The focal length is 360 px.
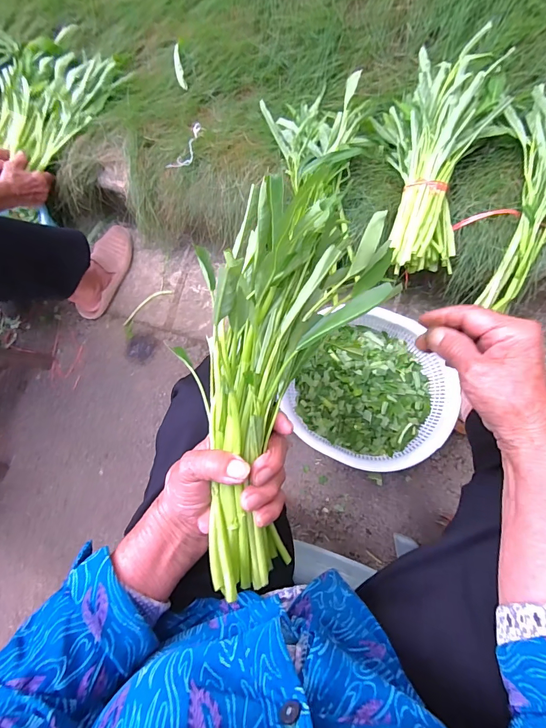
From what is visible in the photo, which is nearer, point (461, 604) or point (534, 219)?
point (461, 604)

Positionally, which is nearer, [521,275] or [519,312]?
[521,275]

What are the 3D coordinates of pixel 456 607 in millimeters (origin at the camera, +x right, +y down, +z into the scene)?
(161, 215, 321)

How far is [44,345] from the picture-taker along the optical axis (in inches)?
35.03

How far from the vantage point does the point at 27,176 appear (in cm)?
71.1

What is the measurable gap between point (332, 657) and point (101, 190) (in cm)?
89.1

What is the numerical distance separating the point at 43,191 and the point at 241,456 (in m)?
0.755

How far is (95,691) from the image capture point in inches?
10.05

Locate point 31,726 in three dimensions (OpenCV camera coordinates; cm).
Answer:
(-14.4, 21.6, 21.6)

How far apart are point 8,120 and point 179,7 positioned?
1.459ft

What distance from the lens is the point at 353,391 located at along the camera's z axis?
69.4 centimetres

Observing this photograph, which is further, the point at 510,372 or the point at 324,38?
the point at 324,38

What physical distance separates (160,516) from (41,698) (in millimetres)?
127

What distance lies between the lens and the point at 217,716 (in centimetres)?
20.7

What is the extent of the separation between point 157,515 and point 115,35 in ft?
3.457

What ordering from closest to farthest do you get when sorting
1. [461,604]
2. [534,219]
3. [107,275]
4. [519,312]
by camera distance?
[461,604]
[534,219]
[519,312]
[107,275]

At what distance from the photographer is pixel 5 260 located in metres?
0.565

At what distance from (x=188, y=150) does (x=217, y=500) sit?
2.107 ft

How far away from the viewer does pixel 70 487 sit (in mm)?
827

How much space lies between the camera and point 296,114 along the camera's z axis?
0.686m

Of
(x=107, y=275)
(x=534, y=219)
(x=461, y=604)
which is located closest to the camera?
(x=461, y=604)

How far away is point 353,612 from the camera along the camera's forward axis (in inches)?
13.43

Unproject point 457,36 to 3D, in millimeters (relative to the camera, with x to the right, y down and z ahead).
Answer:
(347, -618, 686)
